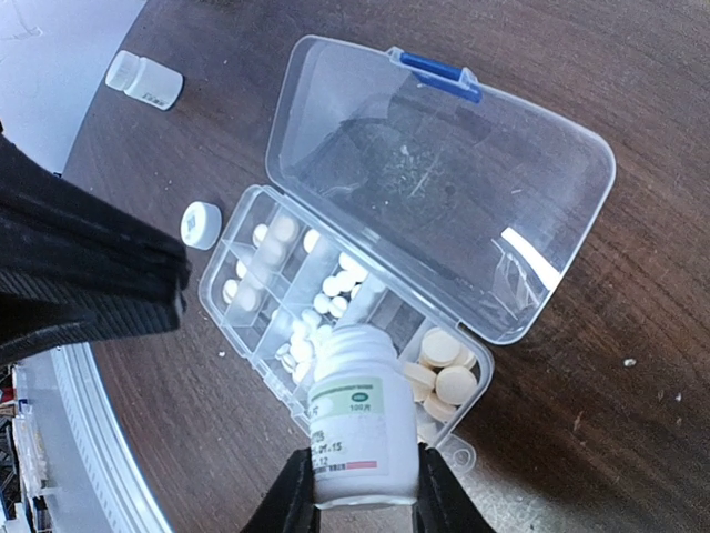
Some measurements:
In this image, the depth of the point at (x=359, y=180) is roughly 6.1 inches.
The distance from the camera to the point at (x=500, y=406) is 4.5 inches.
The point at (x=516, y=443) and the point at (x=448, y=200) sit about 3.5 inches from each other.
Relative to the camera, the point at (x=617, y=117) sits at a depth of 4.0 inches.
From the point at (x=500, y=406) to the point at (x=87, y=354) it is 14.5 inches.
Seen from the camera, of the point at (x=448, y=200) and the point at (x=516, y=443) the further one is the point at (x=448, y=200).
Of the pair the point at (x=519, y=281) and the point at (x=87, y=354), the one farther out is the point at (x=87, y=354).
